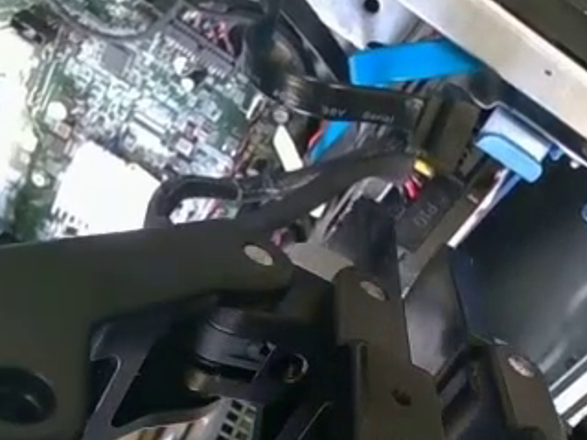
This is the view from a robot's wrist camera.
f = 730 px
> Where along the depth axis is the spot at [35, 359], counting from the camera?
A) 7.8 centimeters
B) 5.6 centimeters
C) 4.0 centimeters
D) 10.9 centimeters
A
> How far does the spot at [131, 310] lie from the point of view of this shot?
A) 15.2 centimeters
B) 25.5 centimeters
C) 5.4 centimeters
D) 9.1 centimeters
D
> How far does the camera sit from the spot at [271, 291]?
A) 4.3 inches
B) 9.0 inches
A
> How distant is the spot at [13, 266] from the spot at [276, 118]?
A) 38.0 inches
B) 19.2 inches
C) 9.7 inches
C
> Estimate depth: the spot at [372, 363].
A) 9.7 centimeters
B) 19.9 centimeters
A
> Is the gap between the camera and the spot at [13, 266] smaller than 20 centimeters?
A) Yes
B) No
A
